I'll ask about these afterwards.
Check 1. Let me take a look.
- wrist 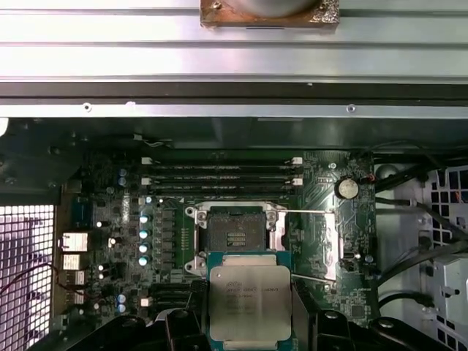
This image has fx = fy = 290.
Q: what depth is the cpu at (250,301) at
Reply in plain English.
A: The depth is 150 mm.
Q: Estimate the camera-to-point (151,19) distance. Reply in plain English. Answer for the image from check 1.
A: 327 mm.
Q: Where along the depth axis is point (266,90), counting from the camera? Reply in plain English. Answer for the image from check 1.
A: That's 150 mm.
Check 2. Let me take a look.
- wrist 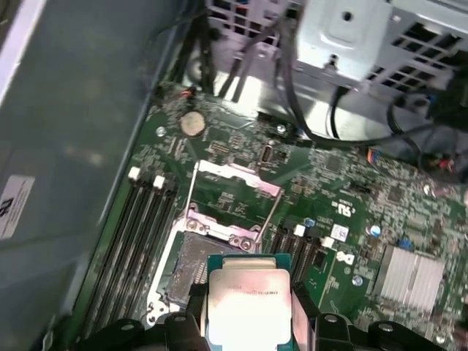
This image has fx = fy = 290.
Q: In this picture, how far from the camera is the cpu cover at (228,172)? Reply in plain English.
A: 243 mm, roughly.
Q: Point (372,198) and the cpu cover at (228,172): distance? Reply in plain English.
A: It's about 123 mm.
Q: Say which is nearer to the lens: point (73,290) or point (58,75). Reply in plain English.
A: The nearer one is point (58,75).
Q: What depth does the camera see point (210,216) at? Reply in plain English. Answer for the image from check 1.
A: 291 mm.
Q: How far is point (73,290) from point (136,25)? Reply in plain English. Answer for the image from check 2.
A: Looks like 202 mm.
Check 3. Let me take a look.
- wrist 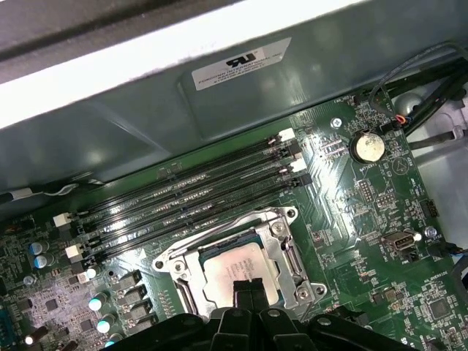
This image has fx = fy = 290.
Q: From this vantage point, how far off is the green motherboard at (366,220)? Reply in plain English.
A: 200 mm, roughly.
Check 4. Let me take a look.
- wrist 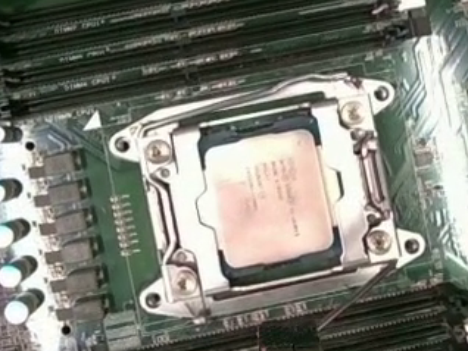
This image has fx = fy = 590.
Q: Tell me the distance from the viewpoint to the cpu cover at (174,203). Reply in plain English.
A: Somewhere near 205 mm.
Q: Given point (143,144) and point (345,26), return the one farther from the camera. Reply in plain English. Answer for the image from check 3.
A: It's point (143,144).
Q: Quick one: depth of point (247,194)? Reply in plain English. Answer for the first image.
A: Around 295 mm.
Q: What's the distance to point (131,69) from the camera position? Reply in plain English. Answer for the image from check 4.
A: Approximately 206 mm.
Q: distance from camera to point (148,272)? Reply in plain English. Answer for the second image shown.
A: It's about 234 mm away.
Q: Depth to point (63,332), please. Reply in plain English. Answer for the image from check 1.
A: Maybe 261 mm.
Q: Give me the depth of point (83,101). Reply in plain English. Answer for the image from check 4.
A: The camera is 206 mm from point (83,101).
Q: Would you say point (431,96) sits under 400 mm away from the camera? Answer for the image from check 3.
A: yes
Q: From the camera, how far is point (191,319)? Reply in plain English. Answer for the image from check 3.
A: That's 103 mm.
